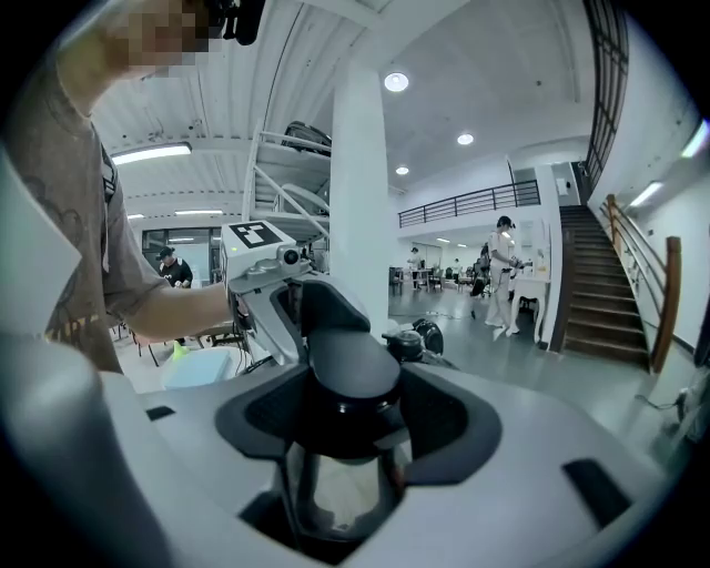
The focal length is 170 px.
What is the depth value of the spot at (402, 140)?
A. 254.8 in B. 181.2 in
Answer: B
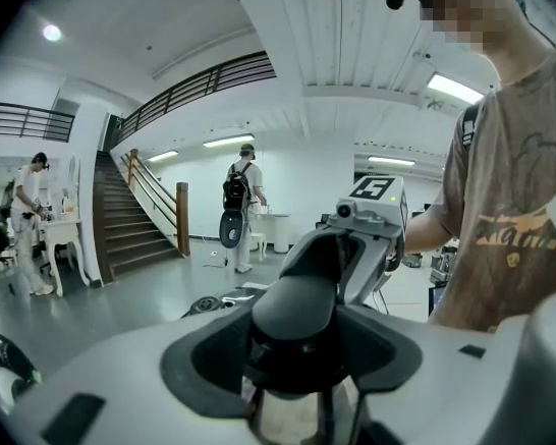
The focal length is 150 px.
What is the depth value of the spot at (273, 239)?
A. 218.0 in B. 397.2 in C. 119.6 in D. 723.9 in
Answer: C
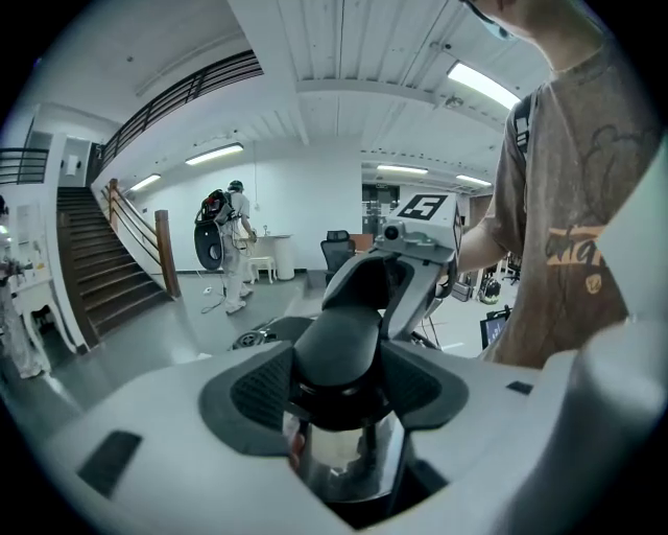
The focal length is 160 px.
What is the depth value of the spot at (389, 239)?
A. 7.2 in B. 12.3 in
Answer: A
